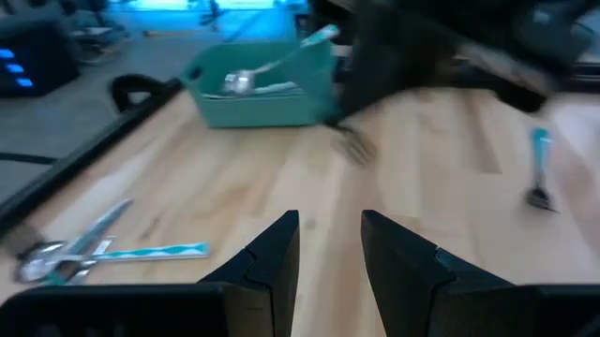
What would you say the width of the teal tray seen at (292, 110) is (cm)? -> Maybe 19.0 cm.
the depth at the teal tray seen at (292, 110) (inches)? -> Around 15.6 in.
